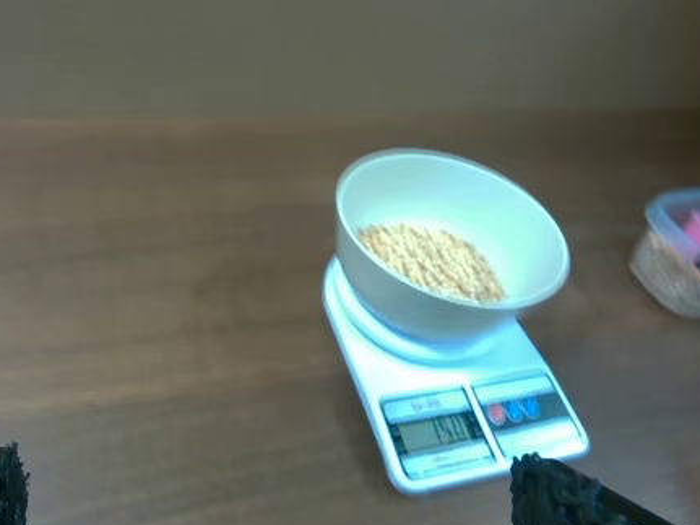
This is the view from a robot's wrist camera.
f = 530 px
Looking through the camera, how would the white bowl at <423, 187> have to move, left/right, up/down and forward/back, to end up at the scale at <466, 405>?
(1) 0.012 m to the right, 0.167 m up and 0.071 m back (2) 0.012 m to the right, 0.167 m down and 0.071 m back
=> 2
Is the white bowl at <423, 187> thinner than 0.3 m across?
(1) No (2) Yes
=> 2
